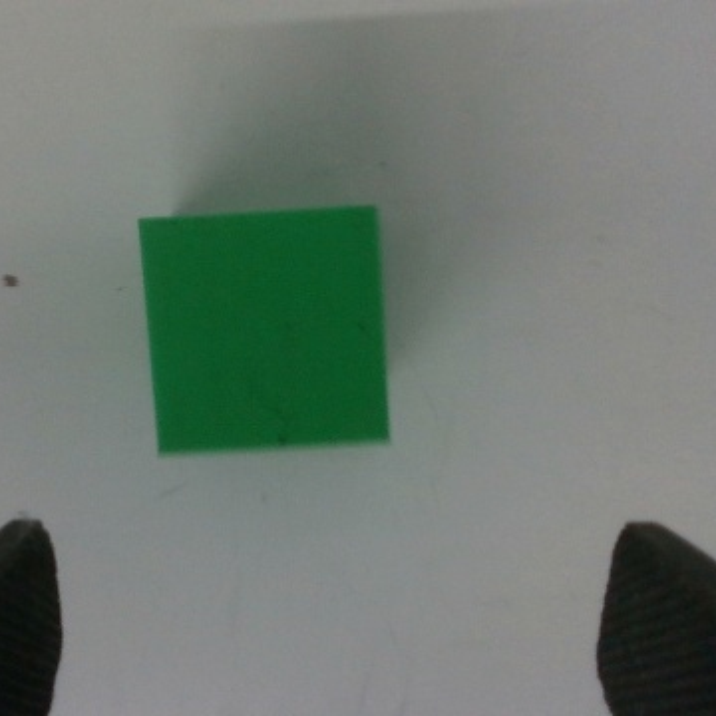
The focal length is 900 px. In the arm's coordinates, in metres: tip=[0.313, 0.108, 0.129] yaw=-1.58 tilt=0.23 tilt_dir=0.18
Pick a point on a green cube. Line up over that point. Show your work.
Green cube: at (263, 279)
Spot straight below the gripper: (324, 415)
Error right in the image ≈ -0.013 m
Error up in the image ≈ 0.039 m
Image right, in the arm's axes = (cos(yaw), sin(yaw)) = (cos(-1.58), sin(-1.58)) = (-0.009, -1.000)
Image up, in the arm's axes = (-sin(yaw), cos(yaw)) = (1.000, -0.009)
Move = error right × image right + error up × image up = -0.013 × (-0.009, -1.000) + 0.039 × (1.000, -0.009) = (0.039, 0.013) m
Goal = tip + move = (0.313, 0.108) + (0.039, 0.013) = (0.352, 0.121) m
Length of the move = √(0.039² + 0.013²) = 0.041 m
Lined up before moving (within 0.02 m)? 0.041 ≥ 0.02, so no
